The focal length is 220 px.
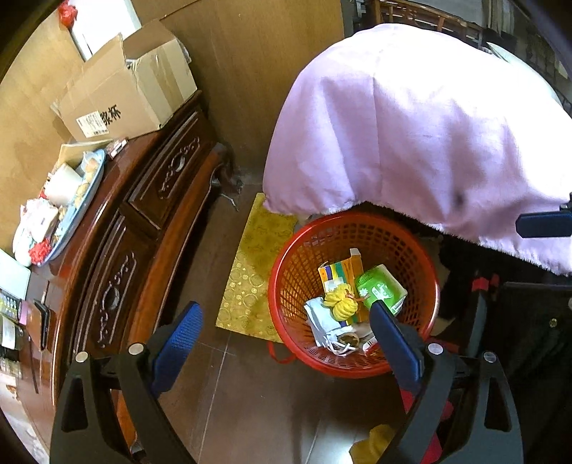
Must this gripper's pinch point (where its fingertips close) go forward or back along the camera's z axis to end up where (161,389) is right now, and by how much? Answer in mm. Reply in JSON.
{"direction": "back", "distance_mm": 72}

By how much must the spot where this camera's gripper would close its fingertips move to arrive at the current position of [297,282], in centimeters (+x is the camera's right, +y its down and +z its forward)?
(1.6, 2.6, 19.8)

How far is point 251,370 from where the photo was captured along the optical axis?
518 mm

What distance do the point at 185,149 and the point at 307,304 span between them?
1.543 feet

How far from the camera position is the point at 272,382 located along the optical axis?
0.497 meters

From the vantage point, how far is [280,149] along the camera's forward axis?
10.62 inches

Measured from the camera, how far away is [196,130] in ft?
1.660

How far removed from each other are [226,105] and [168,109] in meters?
0.228

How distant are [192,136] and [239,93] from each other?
18.4 centimetres

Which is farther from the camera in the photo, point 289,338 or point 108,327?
point 108,327

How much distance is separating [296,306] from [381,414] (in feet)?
1.438

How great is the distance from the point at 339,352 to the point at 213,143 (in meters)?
0.641

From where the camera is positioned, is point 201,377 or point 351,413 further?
point 201,377

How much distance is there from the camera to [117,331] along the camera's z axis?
12.77 inches

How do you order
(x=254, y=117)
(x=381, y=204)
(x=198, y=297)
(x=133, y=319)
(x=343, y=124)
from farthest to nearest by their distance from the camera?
(x=198, y=297)
(x=254, y=117)
(x=133, y=319)
(x=381, y=204)
(x=343, y=124)

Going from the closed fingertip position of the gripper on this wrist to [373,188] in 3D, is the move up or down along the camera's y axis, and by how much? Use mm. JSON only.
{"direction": "up", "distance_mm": 98}

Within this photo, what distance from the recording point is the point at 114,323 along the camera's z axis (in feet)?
1.042

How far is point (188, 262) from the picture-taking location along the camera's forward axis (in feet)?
2.309

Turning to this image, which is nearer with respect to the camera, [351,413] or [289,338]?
[289,338]

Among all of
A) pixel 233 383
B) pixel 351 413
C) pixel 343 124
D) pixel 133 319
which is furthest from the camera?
pixel 233 383

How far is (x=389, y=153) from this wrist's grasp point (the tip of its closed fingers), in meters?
0.178

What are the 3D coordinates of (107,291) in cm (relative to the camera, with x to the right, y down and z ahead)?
(-34.1, 9.4, 30.6)

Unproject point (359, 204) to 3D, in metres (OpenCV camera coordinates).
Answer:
(0.099, -0.052, 0.287)

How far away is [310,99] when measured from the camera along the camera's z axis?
20.2 centimetres

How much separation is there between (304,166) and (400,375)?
0.228 meters

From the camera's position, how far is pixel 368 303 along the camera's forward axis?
0.281 meters

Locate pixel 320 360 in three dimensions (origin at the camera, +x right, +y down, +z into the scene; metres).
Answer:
(0.038, 0.133, 0.220)
